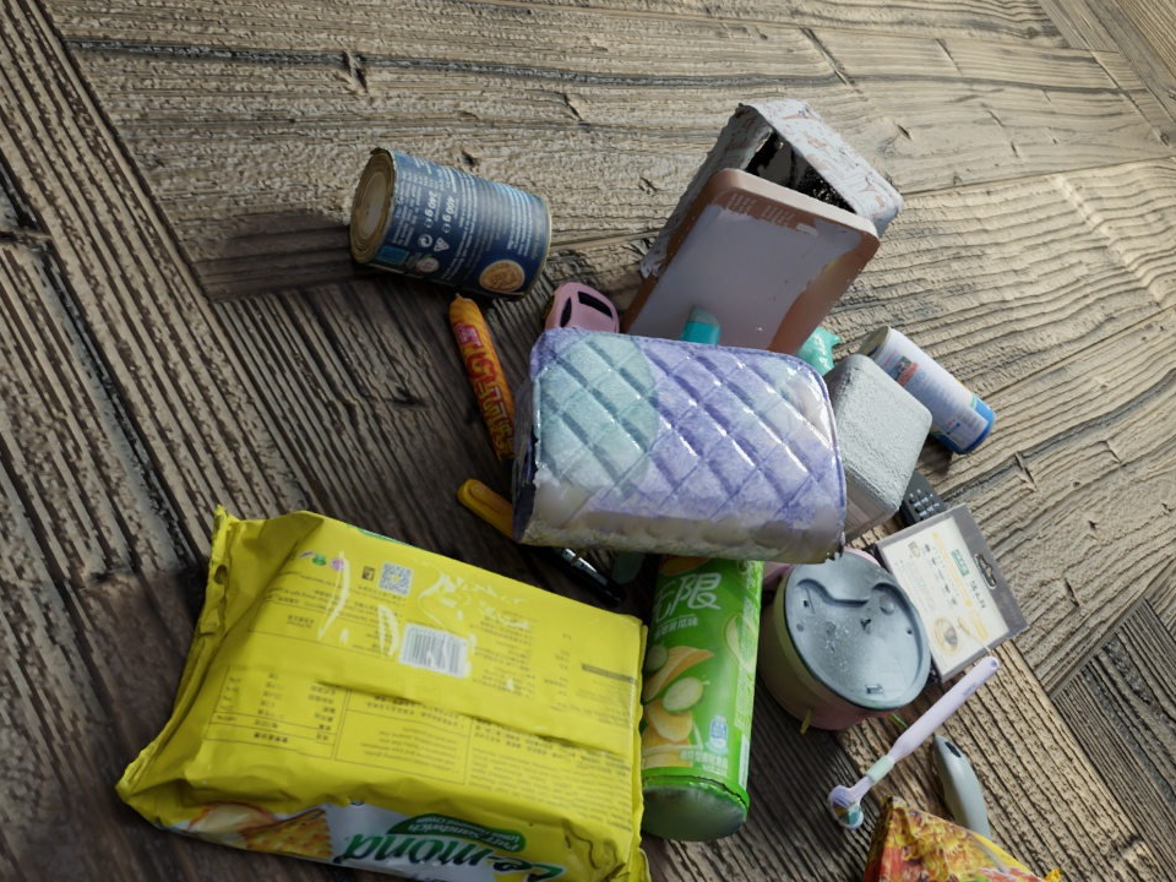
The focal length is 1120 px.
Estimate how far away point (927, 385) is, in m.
1.00
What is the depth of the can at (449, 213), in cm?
73.3
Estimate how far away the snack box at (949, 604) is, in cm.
86.7
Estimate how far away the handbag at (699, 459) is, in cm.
67.7
